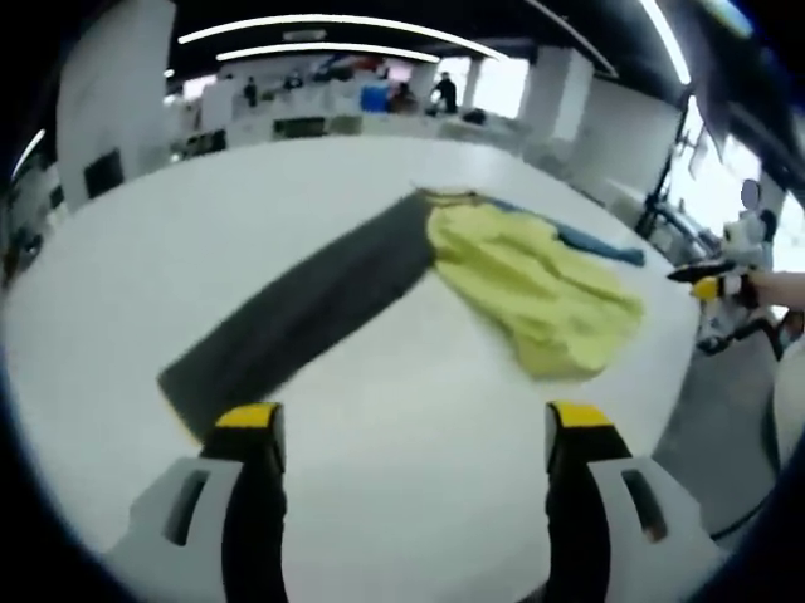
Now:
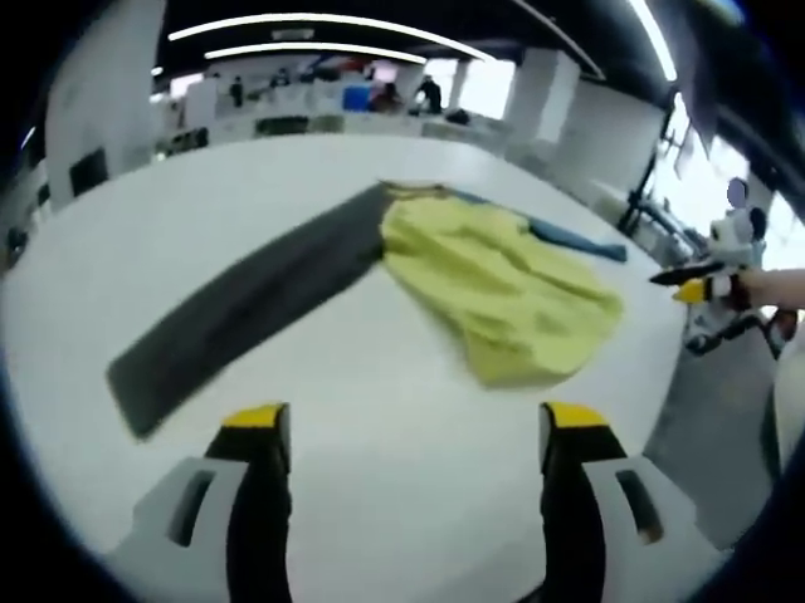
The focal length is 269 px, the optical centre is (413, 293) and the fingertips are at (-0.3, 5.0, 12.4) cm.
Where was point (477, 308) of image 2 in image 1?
[523, 312]
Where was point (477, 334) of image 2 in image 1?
[526, 335]
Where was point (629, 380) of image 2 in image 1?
[647, 376]
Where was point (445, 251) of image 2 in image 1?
[490, 259]
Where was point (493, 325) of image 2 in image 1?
[539, 328]
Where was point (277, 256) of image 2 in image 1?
[332, 263]
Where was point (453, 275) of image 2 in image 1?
[496, 281]
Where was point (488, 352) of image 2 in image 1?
[534, 350]
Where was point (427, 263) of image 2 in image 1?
[472, 269]
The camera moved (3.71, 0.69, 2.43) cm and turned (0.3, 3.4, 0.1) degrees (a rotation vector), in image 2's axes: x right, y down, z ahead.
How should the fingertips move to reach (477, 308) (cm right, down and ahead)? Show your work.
Match in image 1: (523, 312)
Lens distortion: too large to triangulate
Estimated depth ≈ 22.4 cm
Right of the camera ≈ 5.5 cm
Down from the camera ≈ 1.2 cm
Offset = (right, down, depth) - fingertips = (5.5, 1.2, 22.4) - (-0.3, 5.0, 12.4) = (5.8, -3.8, 10.0) cm
Would closing now pinch that exact spot? no
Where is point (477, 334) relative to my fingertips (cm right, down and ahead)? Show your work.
Match in image 1: (526, 335)
Lens distortion: too large to triangulate
Estimated depth ≈ 20.0 cm
Right of the camera ≈ 5.0 cm
Down from the camera ≈ 3.1 cm
Offset = (right, down, depth) - fingertips = (5.0, 3.1, 20.0) - (-0.3, 5.0, 12.4) = (5.3, -1.9, 7.6) cm
Would closing now pinch that exact spot? no
